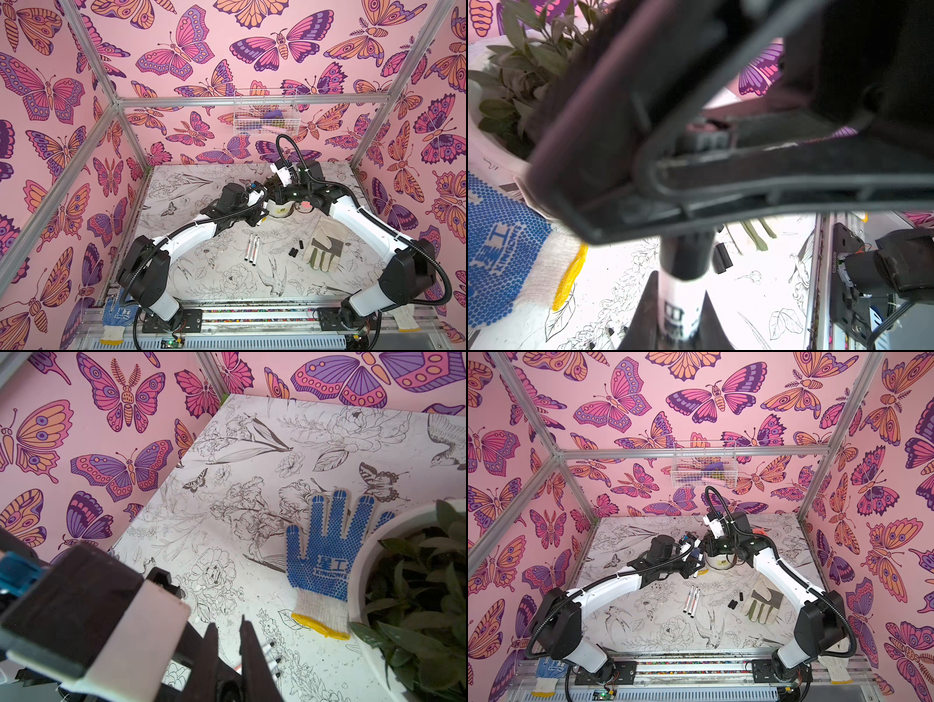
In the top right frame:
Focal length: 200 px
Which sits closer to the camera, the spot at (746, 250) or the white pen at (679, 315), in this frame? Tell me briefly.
The white pen at (679, 315) is nearer.

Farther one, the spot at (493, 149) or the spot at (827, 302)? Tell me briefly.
The more distant is the spot at (827, 302).

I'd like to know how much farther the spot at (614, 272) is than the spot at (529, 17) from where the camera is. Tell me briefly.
11.8 cm farther.

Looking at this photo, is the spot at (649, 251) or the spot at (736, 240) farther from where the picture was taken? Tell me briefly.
The spot at (736, 240), it's more distant.

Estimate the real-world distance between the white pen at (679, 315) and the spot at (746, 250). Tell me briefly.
The distance is about 30.1 cm.

